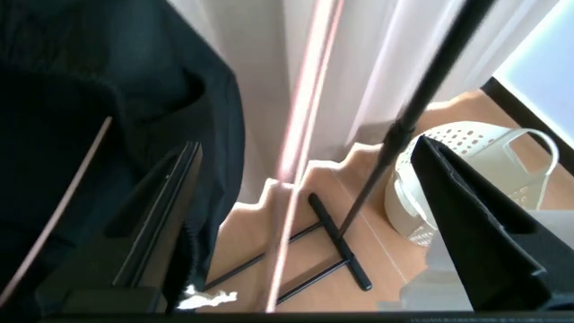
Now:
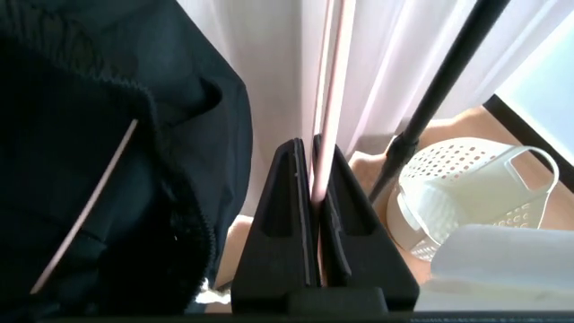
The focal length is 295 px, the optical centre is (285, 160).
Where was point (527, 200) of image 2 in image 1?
[526, 183]
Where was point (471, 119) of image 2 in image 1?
[468, 103]
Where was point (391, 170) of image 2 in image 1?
[387, 158]
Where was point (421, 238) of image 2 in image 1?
[418, 224]
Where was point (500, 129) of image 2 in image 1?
[499, 112]
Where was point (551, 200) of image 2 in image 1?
[550, 183]
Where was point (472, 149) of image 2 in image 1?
[469, 133]
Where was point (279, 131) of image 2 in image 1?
[272, 121]
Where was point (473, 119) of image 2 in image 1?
[470, 103]
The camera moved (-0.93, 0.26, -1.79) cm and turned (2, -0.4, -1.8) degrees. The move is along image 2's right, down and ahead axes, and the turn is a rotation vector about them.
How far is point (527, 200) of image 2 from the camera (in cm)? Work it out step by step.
Same point in image 1: (526, 183)
Lens distortion: small
Without the rotation = (526, 183) rotated by (-2, 0.4, 1.8) degrees = (529, 201)
Shift in x = 529 - 527 = 2 px, too small to triangulate
Depth ~ 92.3 cm
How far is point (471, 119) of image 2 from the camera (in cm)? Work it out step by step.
Same point in image 1: (468, 103)
Lens distortion: small
Without the rotation = (468, 103) rotated by (-2, 0.4, 1.8) degrees = (471, 119)
Shift in x = 471 - 471 = 0 px, too small to triangulate
Depth ~ 140.6 cm
